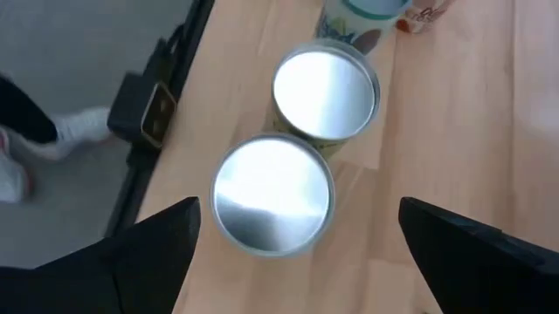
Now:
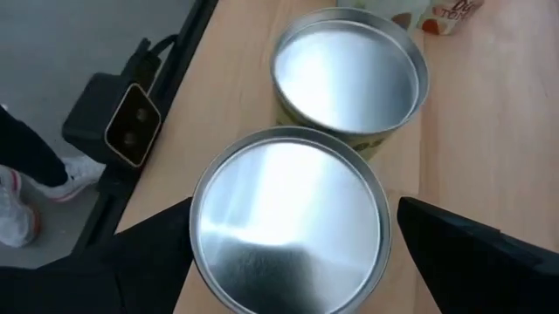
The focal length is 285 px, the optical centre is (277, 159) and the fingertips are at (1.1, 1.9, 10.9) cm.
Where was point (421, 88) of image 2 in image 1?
[376, 104]
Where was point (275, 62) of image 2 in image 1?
[275, 80]
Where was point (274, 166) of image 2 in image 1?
[265, 161]
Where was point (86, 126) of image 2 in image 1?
[126, 118]
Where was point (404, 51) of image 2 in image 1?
[367, 75]
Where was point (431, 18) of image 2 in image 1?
[403, 19]
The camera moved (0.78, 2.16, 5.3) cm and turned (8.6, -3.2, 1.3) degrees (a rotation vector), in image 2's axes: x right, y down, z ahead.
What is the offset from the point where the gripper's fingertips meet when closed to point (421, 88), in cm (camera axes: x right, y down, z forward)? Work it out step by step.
Match in image 1: (376, 104)
Lens distortion: small
Without the rotation = (376, 104) rotated by (-8.6, 3.2, -1.3) degrees = (391, 144)
Shift in y = 144 − 88 = 56 px
Pixels from centre = 144 − 159 = -15 px
Depth = (focal length × move down − pixels from centre × move ahead) / shift = (285 × 2.16 − (-15) × 5.3) / 56 = (615.6 − (-79.5)) / 56 = 695.1 / 56 = 12.4 cm
Right of the camera = (x − centre x) × depth / focal length = (421 − 277) × 12.4 / 285 = 6.3 cm
Down from the camera = (y − centre y) × depth / focal length = (88 − 159) × 12.4 / 285 = -3.1 cm
Offset = (right, down, depth) − fingertips = (6.3, -3.1, 12.4) − (1.1, 1.9, 10.9) = (5.2, -5.0, 1.5) cm
Between the fingers? no
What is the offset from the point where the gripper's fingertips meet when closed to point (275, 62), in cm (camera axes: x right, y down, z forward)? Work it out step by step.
Match in image 1: (275, 80)
Lens distortion: small
Without the rotation = (275, 80) rotated by (-8.6, 3.2, -1.3) degrees = (290, 124)
Shift in y = 124 − 62 = 62 px
Pixels from centre = 124 − 159 = -35 px
Depth = (focal length × move down − pixels from centre × move ahead) / shift = (285 × 2.16 − (-35) × 5.3) / 62 = (615.6 − (-185.5)) / 62 = 801.1 / 62 = 12.9 cm
Right of the camera = (x − centre x) × depth / focal length = (275 − 277) × 12.9 / 285 = -0.1 cm
Down from the camera = (y − centre y) × depth / focal length = (62 − 159) × 12.9 / 285 = -4.4 cm
Offset = (right, down, depth) − fingertips = (-0.1, -4.4, 12.9) − (1.1, 1.9, 10.9) = (-1.2, -6.3, 2.0) cm
Between the fingers? no
